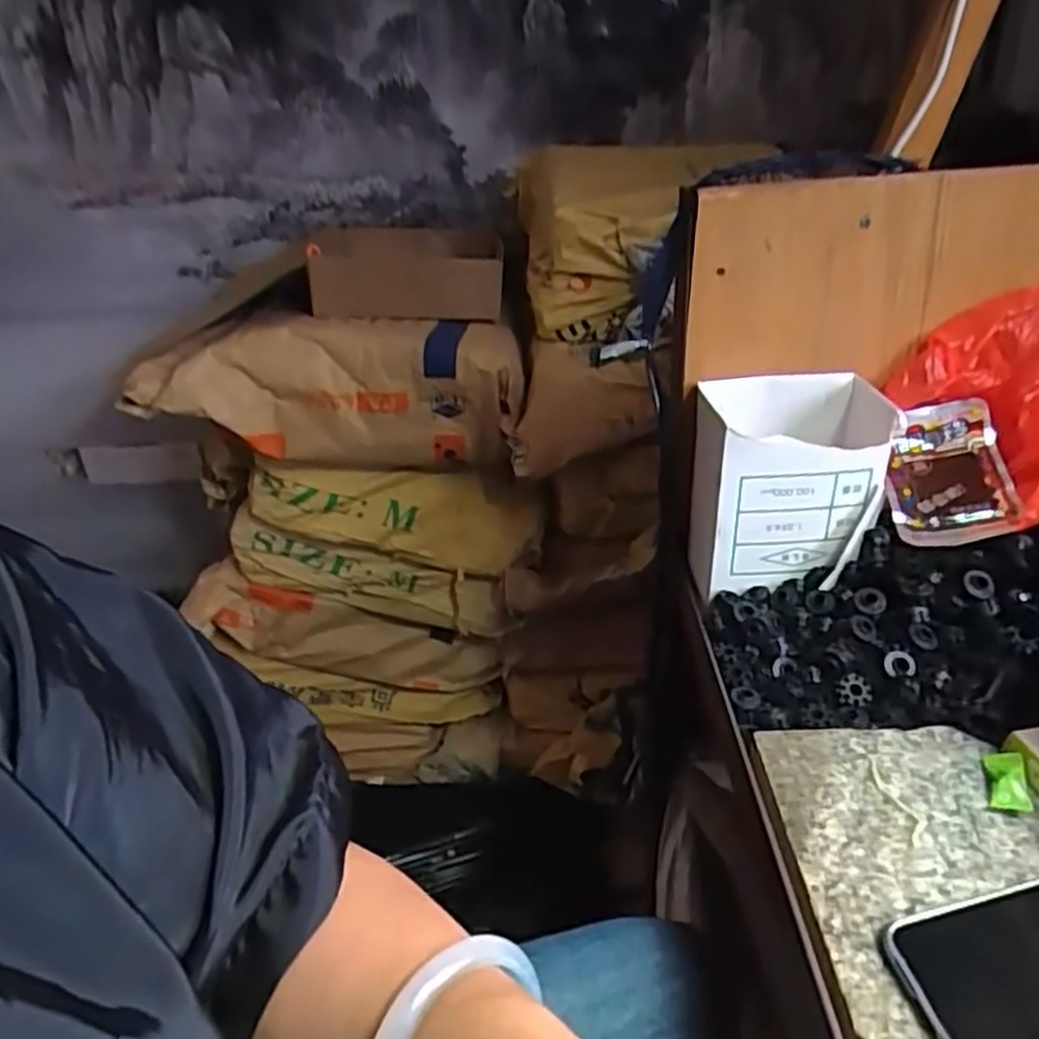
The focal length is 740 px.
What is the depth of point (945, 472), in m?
0.497
